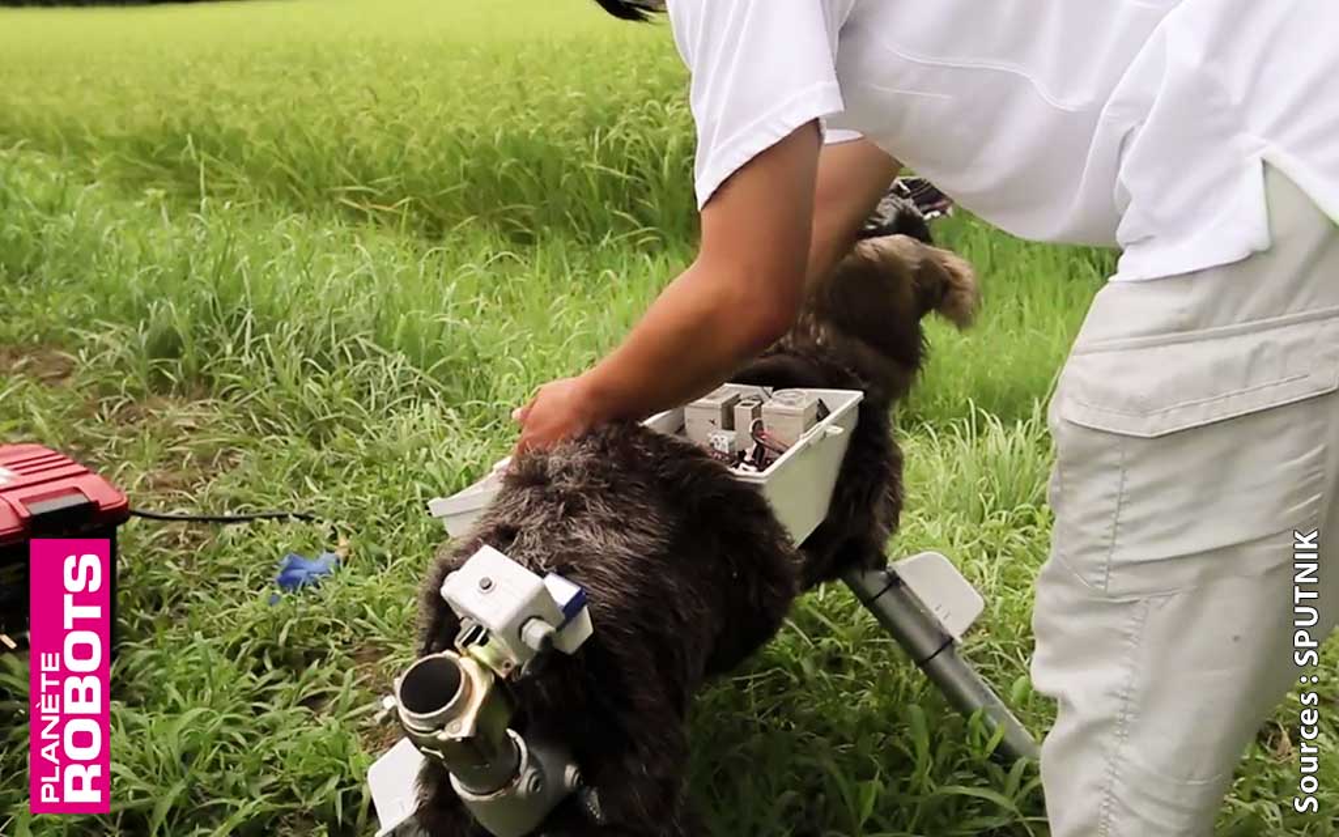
Query: How far away from the viewer does the metal cylinder near (938, 657) sit, in m? A rough figure will do. Answer in JSON.
Result: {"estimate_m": 2.3}
Query: How wide should I open the fingers to get around the electronic component near (517, 610), in m? A rough figure will do. Answer in JSON.
Result: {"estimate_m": 0.1}
Query: check: width of the metal cylinder near (938, 657) < 0.091m? Answer in JSON.
Result: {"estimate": true}
Query: Determine the length of the white plastic box. Give it in m. A rough figure will do. Answer in JSON.
Result: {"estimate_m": 0.5}
